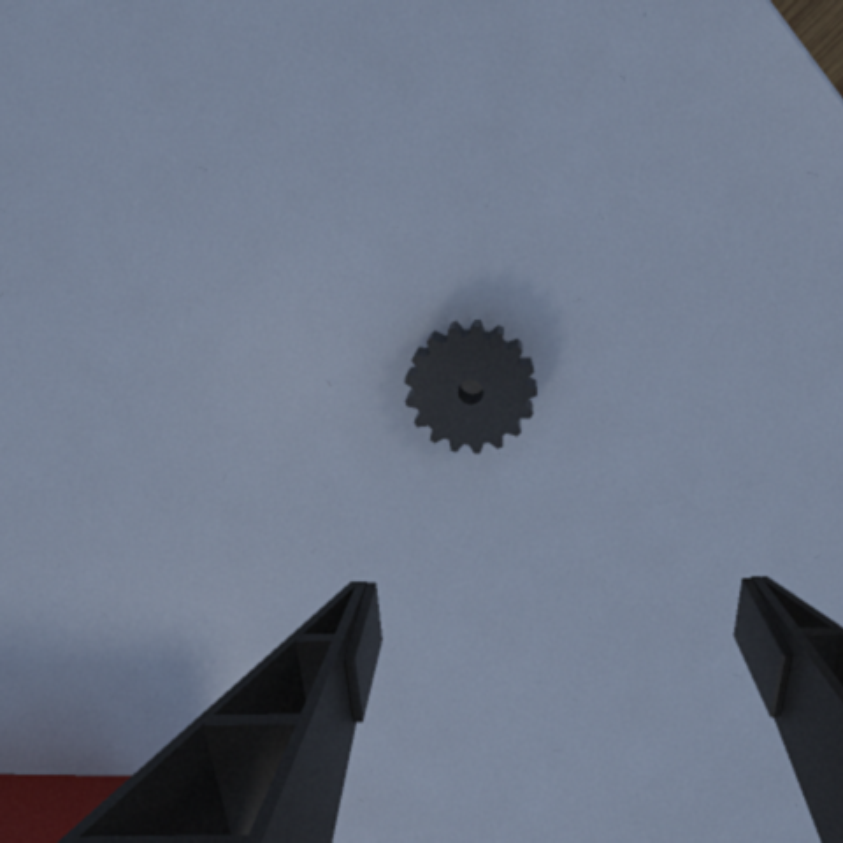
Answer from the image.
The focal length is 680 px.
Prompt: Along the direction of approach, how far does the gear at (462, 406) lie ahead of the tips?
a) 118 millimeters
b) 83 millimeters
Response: a

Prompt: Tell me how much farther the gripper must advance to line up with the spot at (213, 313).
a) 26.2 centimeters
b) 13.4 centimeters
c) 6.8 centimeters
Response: b

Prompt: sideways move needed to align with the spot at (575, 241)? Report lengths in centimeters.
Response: right by 1.4 centimeters

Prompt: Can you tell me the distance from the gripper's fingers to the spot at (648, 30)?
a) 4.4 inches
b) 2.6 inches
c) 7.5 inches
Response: c

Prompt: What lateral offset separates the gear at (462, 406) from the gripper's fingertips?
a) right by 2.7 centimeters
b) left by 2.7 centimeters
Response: b

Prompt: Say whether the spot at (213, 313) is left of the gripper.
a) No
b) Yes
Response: b

